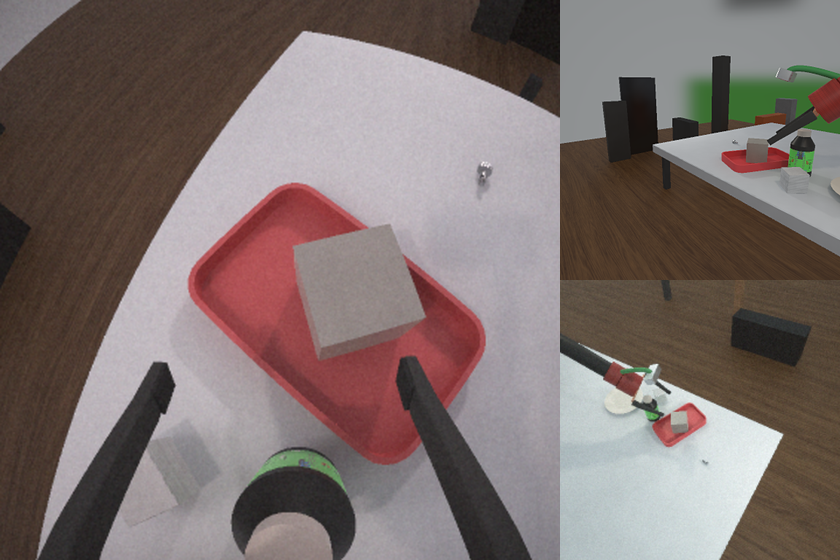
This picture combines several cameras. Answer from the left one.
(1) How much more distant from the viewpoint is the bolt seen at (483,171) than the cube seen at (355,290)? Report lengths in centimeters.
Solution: 7.9
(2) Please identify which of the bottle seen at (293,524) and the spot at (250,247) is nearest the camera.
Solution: bottle seen at (293,524)
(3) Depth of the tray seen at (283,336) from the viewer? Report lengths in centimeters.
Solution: 22.1
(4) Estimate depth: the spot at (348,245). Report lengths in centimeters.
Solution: 17.8
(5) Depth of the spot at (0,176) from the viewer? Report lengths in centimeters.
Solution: 170.2
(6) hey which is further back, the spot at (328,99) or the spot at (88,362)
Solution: spot at (88,362)
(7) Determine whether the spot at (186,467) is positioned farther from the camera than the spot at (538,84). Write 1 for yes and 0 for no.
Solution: 0
